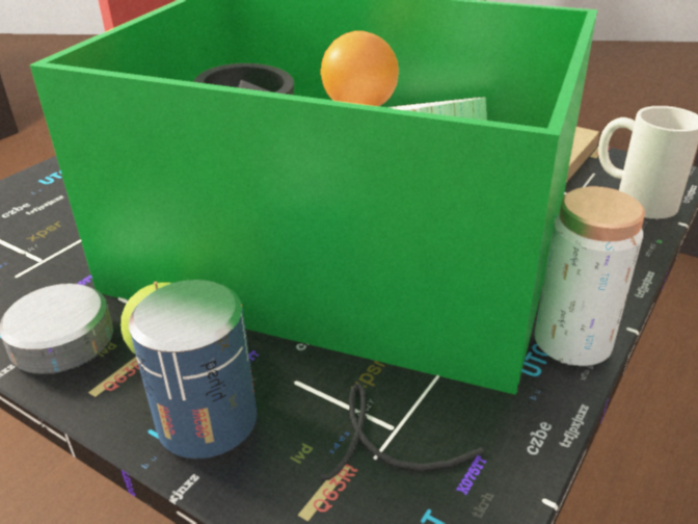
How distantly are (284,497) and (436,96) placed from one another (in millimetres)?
456

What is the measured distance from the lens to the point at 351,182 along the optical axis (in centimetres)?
48.1

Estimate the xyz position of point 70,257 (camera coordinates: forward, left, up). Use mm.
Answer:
(705, 287, 5)

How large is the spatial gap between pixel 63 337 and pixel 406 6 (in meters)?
0.45

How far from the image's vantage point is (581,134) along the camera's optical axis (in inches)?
34.44

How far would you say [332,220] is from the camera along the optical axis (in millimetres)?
505

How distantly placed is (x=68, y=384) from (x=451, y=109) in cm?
39.1

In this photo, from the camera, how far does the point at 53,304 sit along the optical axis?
0.58m

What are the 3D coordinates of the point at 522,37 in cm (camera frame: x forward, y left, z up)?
(66.7, -17.2, 22.1)

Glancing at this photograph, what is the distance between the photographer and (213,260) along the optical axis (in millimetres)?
574

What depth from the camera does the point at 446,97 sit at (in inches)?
28.73

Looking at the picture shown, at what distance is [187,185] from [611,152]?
0.59m

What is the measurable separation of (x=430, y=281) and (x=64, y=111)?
1.041 ft

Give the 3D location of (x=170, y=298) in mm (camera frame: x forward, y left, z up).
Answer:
(463, 121, -25)

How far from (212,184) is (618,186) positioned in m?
0.51

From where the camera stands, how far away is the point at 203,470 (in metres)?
0.48

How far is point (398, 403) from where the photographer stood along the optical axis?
0.53m

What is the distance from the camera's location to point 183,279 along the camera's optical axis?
1.968ft

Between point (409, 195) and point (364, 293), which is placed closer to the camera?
point (409, 195)
